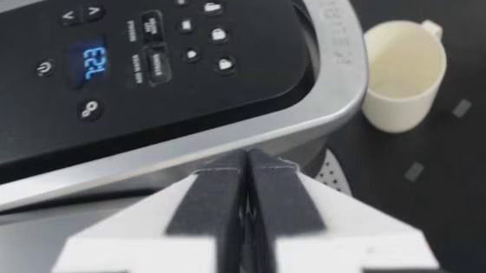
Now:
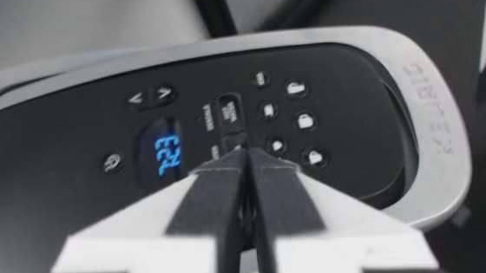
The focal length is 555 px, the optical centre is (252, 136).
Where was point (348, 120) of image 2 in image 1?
[257, 34]
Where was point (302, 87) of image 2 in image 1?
[218, 6]
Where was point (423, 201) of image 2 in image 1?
[320, 103]
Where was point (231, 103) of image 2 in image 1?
[152, 19]
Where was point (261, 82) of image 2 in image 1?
[181, 2]
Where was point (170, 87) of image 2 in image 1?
[99, 6]
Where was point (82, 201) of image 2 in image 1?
[15, 103]
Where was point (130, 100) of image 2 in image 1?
[63, 16]
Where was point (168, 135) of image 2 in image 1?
[96, 46]
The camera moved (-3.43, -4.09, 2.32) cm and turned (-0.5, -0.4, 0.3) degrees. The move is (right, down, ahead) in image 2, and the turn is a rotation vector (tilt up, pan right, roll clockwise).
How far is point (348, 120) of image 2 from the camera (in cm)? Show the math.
Same point in image 1: (257, 34)
Lens distortion: small
Corrected for the turn = (257, 34) rotated by (0.5, 0.4, -0.3) degrees = (260, 29)
Disparity in y = 29 − 120 = -91 px
Pixels from centre = 29 − 136 = -107 px
Depth = (focal length × move down − pixels from centre × move ahead) ÷ disparity = (555 × (-4.09) − (-107) × 2.32) ÷ (-91) = (-2269.95 − (-248.24)) ÷ (-91) = -2021.71 ÷ (-91) = 22.2 cm
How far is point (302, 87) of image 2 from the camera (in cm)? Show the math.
Same point in image 1: (218, 6)
Lens distortion: small
Corrected for the turn = (218, 6) rotated by (0.5, 0.4, -0.3) degrees = (221, 1)
Disparity in y = 1 − 87 = -86 px
Pixels from centre = 1 − 136 = -135 px
Depth = (focal length × move down − pixels from centre × move ahead) ÷ disparity = (555 × (-4.09) − (-135) × 2.32) ÷ (-86) = (-2269.95 − (-313.2)) ÷ (-86) = -1956.75 ÷ (-86) = 22.8 cm
